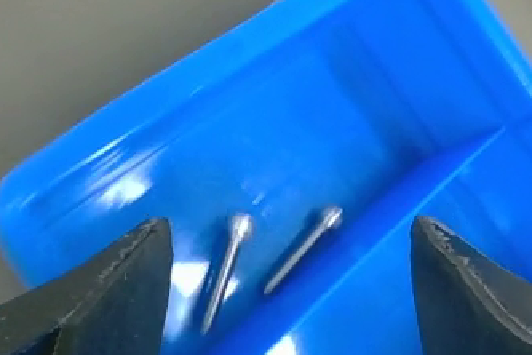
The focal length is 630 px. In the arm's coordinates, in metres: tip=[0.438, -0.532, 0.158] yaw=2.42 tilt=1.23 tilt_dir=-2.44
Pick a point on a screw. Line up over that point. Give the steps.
Screw: pixel (331, 216)
Spot straight below the gripper: (176, 287)
Error right in the picture: about 0.066 m
Error up in the picture: about 0.034 m
Picture right, in the arm's axes = (cos(yaw), sin(yaw)) = (cos(2.42), sin(2.42)) = (-0.751, 0.661)
Picture up, in the arm's axes = (-sin(yaw), cos(yaw)) = (-0.661, -0.751)
Move = error right * picture right + error up * picture up = 0.066 * (-0.751, 0.661) + 0.034 * (-0.661, -0.751) = (-0.072, 0.018) m
New position = tip + move = (0.438, -0.532) + (-0.072, 0.018) = (0.366, -0.514) m
Distance to move = sqrt((-0.072)^2 + 0.018^2) = 0.074 m
Lined up before moving (within 0.02 m)? 0.074 >= 0.02, so no
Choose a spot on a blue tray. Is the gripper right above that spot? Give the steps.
Blue tray: pixel (377, 95)
Spot straight below the gripper: (176, 287)
Error right in the picture: about 0.094 m
Error up in the picture: about 0.099 m
Picture right, in the arm's axes = (cos(yaw), sin(yaw)) = (cos(2.42), sin(2.42)) = (-0.751, 0.661)
Picture up, in the arm's axes = (-sin(yaw), cos(yaw)) = (-0.661, -0.751)
Move = error right * picture right + error up * picture up = 0.094 * (-0.751, 0.661) + 0.099 * (-0.661, -0.751) = (-0.136, -0.012) m
New position = tip + move = (0.438, -0.532) + (-0.136, -0.012) = (0.302, -0.544) m
Distance to move = sqrt((-0.136)^2 + (-0.012)^2) = 0.137 m
Lined up (within 0.02 m)? 0.137 >= 0.02, so no
